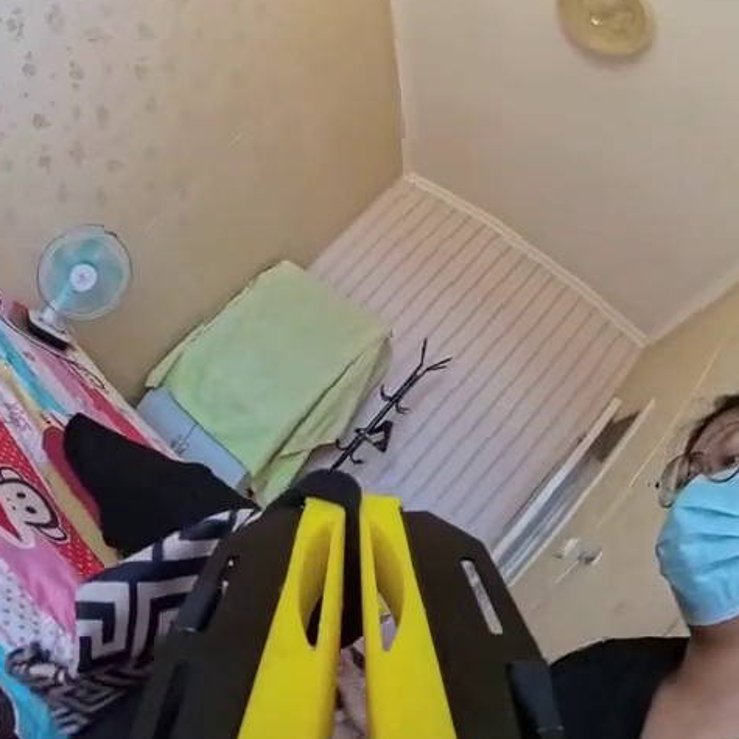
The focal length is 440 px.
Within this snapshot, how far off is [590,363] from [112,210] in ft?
11.046

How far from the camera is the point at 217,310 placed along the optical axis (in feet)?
10.453

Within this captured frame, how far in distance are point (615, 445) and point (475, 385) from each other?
1.278m

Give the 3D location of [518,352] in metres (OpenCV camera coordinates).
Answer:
(1.152, -0.169, 3.373)

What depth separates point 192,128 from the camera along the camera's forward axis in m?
2.098

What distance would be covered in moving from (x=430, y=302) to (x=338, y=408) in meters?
1.165

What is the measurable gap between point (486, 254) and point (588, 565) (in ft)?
9.203

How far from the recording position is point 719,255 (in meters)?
2.238

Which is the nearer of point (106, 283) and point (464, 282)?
point (106, 283)

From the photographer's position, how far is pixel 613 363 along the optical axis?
3.310 m

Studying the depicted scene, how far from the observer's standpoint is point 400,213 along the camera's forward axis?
12.575ft

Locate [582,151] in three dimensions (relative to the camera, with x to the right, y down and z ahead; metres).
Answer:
(1.305, -1.454, 2.528)

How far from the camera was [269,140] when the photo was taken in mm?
2581

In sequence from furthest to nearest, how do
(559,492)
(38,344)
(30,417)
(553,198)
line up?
(553,198) > (559,492) > (38,344) > (30,417)

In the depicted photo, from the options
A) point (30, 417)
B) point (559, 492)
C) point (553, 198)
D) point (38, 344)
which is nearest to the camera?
point (30, 417)

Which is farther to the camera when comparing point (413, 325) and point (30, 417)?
point (413, 325)

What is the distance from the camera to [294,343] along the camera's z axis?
304.1cm

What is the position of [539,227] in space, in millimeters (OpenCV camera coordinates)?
(1323, -1185, 3394)

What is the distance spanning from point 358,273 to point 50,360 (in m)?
2.520

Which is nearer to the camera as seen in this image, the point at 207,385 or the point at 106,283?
the point at 106,283

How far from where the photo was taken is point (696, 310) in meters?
2.658

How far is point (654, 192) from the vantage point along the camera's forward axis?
2.337 meters

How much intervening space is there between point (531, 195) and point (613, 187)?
0.720m
